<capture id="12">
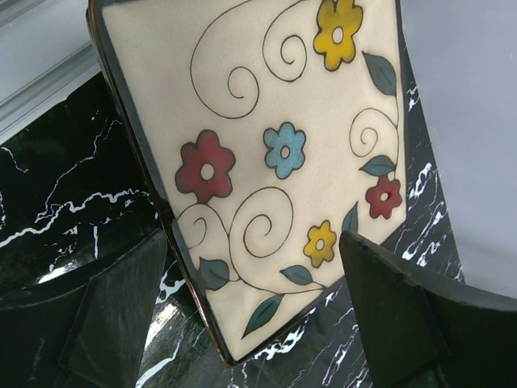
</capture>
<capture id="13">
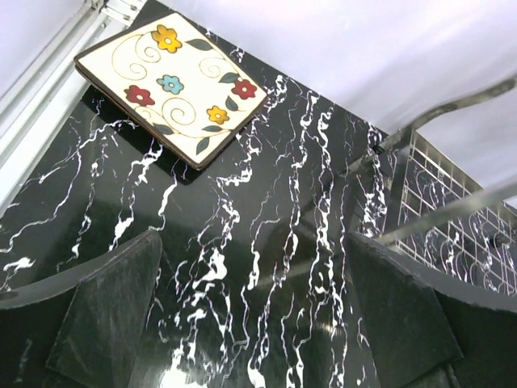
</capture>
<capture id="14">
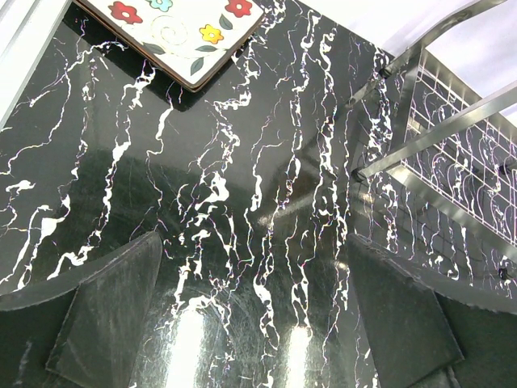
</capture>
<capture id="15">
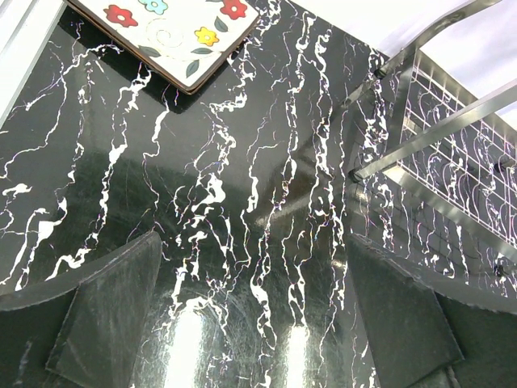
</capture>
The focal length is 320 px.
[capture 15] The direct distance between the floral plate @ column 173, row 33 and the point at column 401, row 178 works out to 15.3 inches.
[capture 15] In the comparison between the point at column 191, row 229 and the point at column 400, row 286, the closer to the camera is the point at column 400, row 286.
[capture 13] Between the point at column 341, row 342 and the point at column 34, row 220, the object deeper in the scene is the point at column 341, row 342.
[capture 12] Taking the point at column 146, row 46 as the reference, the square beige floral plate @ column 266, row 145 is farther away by 2.1 inches.
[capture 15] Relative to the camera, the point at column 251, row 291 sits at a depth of 15.3 inches.
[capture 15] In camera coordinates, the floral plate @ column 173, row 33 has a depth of 16.7 inches.
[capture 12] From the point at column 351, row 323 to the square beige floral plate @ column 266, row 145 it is 9.1 inches.
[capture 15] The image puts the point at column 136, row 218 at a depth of 14.0 inches.
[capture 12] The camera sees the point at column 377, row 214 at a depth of 10.7 inches.
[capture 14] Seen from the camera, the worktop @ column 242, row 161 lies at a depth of 17.0 inches.
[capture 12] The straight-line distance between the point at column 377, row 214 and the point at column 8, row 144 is 10.0 inches.
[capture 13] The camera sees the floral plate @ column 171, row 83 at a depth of 18.1 inches.
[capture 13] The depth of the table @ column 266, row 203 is 18.9 inches.
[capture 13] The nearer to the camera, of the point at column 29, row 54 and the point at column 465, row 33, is the point at column 29, row 54.
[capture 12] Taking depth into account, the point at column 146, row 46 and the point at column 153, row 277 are 3.9 inches apart.
